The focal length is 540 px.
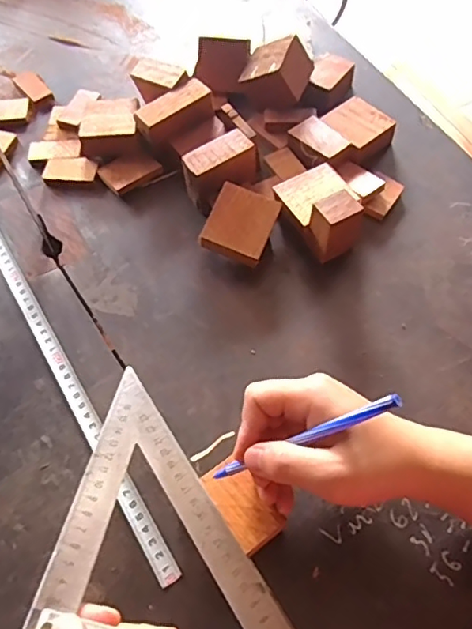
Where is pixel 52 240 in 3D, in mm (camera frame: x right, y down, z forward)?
(-177, -71, 519)

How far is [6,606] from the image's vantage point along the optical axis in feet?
1.206

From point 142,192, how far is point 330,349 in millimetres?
252

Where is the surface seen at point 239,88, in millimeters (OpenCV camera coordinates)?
(4, -242, 575)

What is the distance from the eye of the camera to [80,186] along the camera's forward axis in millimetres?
550

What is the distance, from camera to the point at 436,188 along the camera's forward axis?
1.744ft

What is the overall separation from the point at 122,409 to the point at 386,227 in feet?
0.966

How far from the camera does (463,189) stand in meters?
0.527

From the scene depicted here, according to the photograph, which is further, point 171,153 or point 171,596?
point 171,153

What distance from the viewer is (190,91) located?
53.4cm

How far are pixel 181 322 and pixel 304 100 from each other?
0.291 metres

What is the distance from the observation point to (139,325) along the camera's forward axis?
469mm

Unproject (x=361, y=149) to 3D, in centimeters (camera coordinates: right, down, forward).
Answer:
(12.4, -16.3, 53.3)

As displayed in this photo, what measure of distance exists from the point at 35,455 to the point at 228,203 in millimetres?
261

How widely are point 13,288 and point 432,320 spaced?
37.1 centimetres

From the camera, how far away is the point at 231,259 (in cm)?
49.7

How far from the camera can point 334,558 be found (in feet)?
1.219

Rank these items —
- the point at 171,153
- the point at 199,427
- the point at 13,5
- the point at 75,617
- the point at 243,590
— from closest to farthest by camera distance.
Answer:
the point at 75,617
the point at 243,590
the point at 199,427
the point at 171,153
the point at 13,5

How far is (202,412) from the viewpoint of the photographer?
0.430m

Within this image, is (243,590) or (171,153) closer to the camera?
(243,590)

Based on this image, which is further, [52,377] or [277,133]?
[277,133]

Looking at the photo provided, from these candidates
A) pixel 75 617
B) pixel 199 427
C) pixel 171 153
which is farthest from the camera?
pixel 171 153

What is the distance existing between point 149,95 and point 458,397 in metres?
0.420
